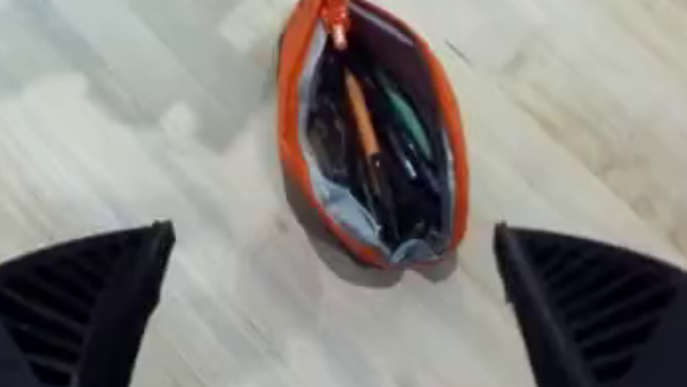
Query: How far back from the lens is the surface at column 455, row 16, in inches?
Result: 24.2 inches
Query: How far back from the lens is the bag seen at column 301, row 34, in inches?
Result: 20.0 inches
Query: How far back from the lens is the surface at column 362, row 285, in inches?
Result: 20.3 inches
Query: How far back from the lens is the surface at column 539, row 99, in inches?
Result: 23.2 inches
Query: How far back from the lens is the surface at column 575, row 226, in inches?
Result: 21.6 inches
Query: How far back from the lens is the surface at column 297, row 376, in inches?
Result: 19.1 inches
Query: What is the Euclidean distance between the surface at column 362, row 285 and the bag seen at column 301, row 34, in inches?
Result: 7.2 inches
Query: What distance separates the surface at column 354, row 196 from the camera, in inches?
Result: 19.6 inches
